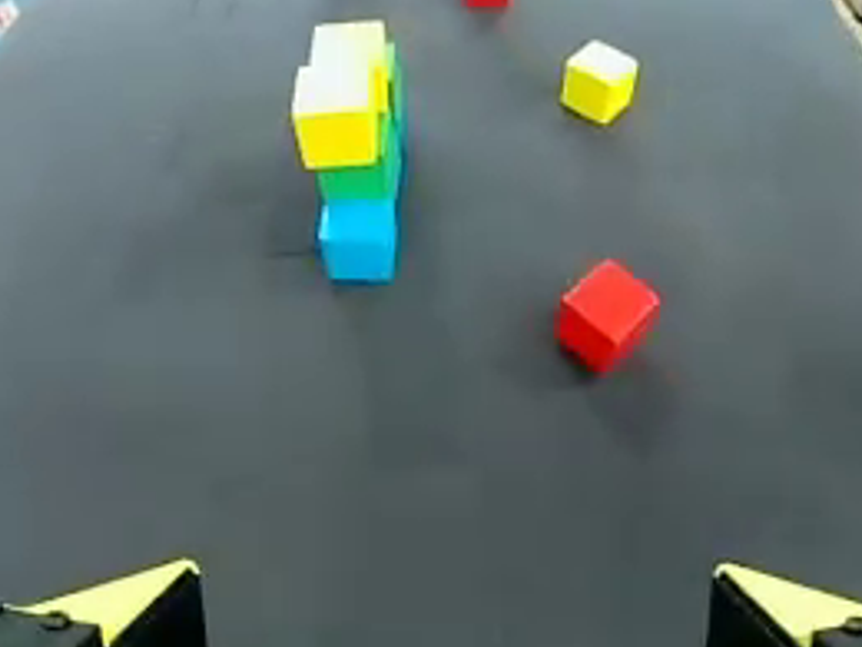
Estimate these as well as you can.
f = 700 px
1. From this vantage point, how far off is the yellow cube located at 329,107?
Maybe 25.9 centimetres.
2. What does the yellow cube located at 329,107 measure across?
The yellow cube located at 329,107: about 3.3 centimetres.
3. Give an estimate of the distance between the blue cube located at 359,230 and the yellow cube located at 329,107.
That's roughly 6.1 centimetres.
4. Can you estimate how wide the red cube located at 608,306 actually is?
I'd put it at 4.2 centimetres.
